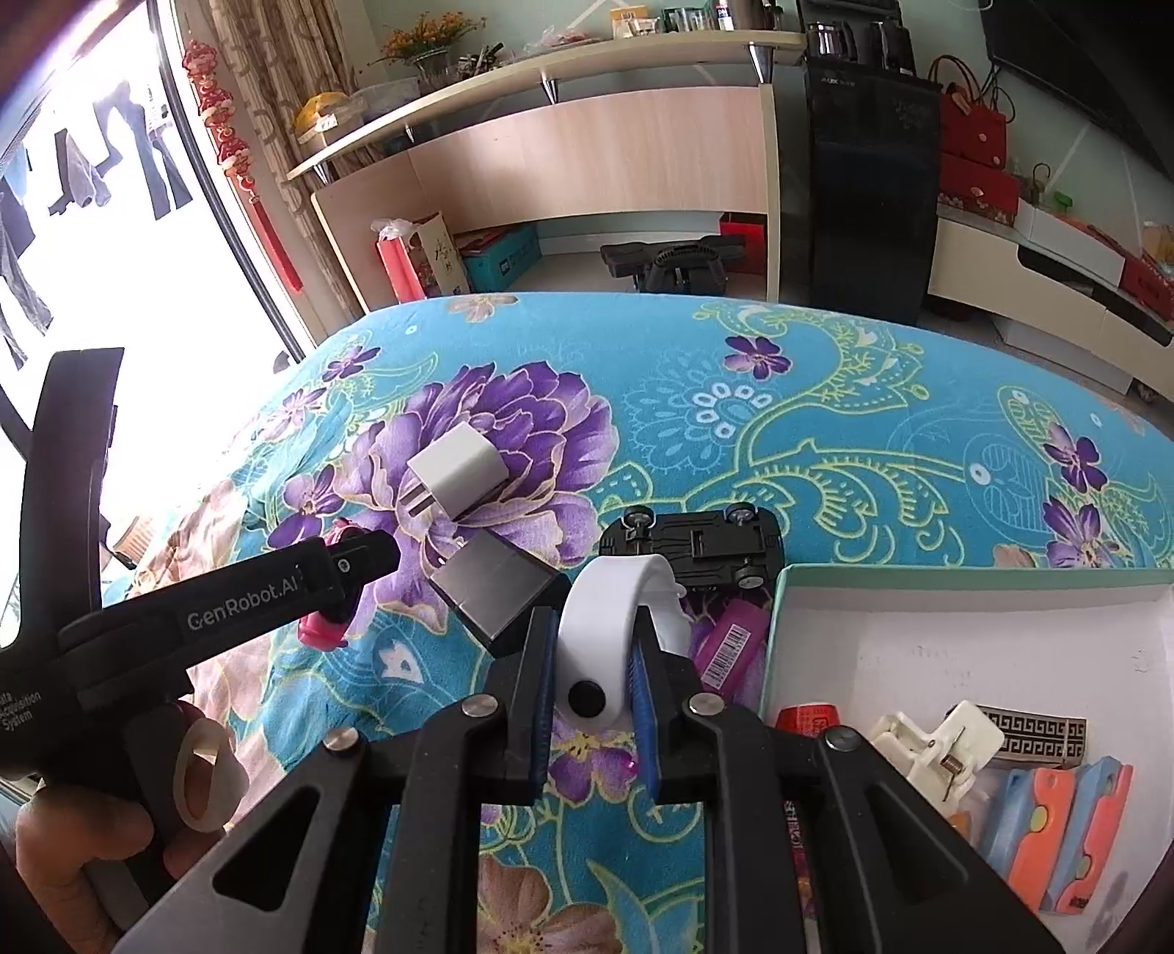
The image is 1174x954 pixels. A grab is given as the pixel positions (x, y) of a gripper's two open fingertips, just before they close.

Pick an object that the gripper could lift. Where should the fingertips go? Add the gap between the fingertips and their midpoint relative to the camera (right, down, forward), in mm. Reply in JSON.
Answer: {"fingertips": [[415, 508], [503, 440]], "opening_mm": 64, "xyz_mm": [-71, -18, 247]}

